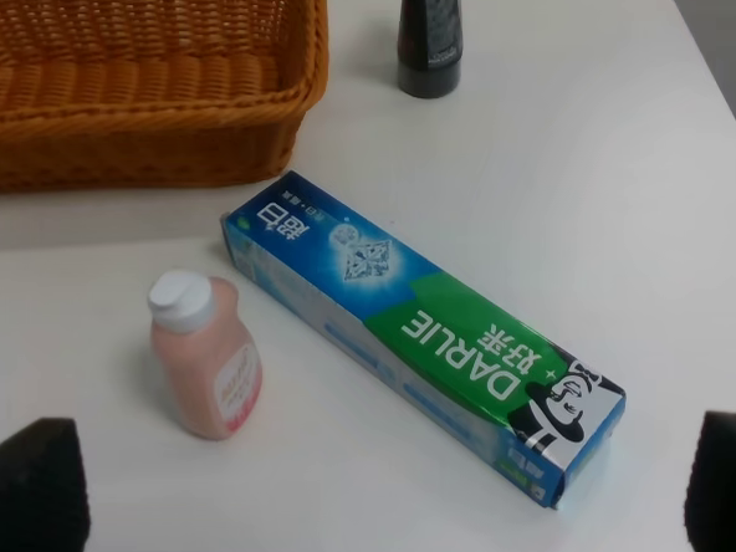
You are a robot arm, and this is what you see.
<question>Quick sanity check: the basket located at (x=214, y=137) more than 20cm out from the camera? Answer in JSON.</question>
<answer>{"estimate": true}</answer>
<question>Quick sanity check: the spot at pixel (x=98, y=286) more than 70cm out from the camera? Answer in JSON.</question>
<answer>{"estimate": false}</answer>
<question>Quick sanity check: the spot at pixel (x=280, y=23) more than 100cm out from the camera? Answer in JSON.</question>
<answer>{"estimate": false}</answer>
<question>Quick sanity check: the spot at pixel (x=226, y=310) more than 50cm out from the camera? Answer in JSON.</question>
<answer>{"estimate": false}</answer>
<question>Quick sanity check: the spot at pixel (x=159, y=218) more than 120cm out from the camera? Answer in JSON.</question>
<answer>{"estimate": false}</answer>
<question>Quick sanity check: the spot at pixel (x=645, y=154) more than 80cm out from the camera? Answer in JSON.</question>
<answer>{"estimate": false}</answer>
